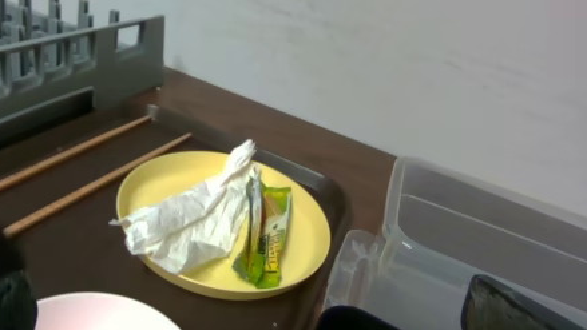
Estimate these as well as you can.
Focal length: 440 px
Q: The plate seen at <304, 233>: more than 700 mm from the lens or not? Yes or no?
A: No.
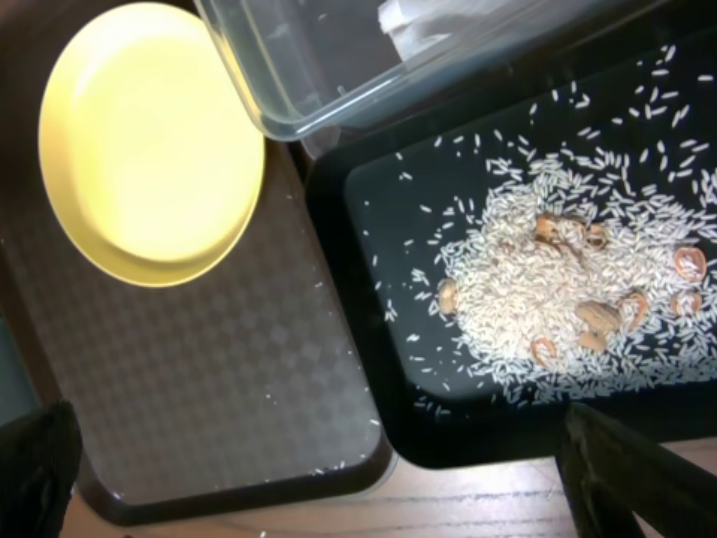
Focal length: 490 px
Q: The surface at <626, 156>: more than 340 mm from the lens or not? Yes or no?
A: No.
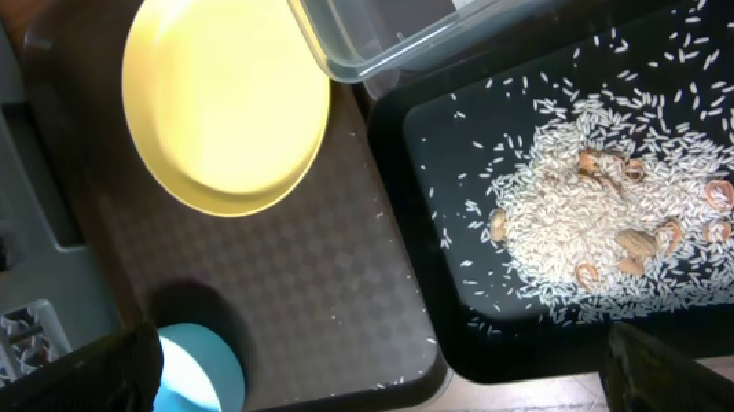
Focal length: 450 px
Q: The rice seen at <599, 213>: more than 110 mm from the lens or not? Yes or no?
A: Yes.
